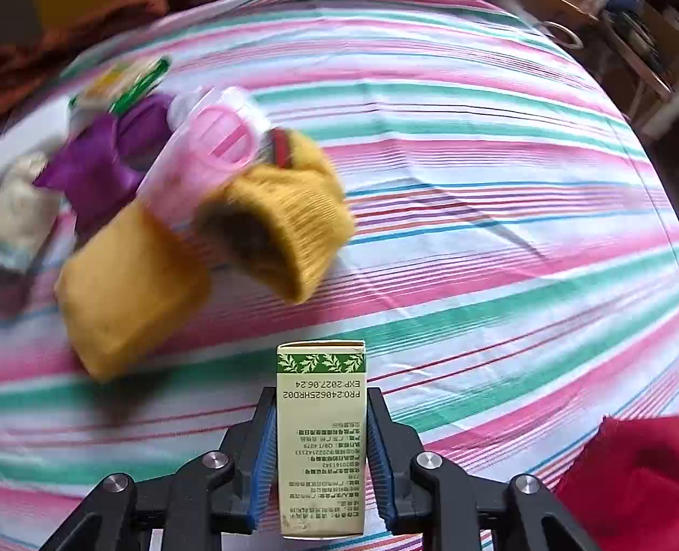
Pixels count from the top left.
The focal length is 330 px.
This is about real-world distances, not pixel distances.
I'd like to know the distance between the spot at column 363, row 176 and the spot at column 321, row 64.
~12.0 cm
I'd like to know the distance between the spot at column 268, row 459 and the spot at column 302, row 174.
~10.1 cm
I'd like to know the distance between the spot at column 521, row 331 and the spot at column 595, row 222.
~13.6 cm
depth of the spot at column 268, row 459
~8.6 cm
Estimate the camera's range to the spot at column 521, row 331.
~16.7 cm
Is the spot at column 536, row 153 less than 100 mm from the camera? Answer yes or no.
no
